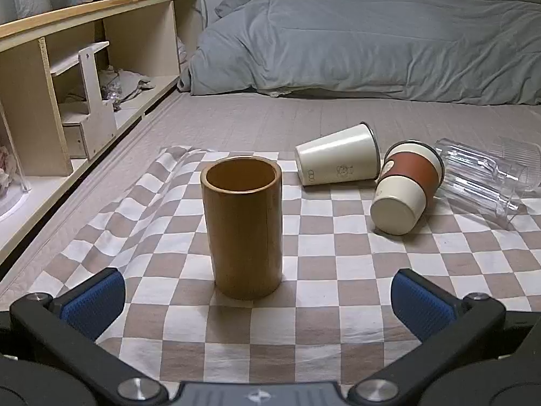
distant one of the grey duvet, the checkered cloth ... grey duvet
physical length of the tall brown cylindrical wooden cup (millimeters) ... 134
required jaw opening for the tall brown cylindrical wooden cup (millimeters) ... 66
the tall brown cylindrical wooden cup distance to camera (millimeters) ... 343
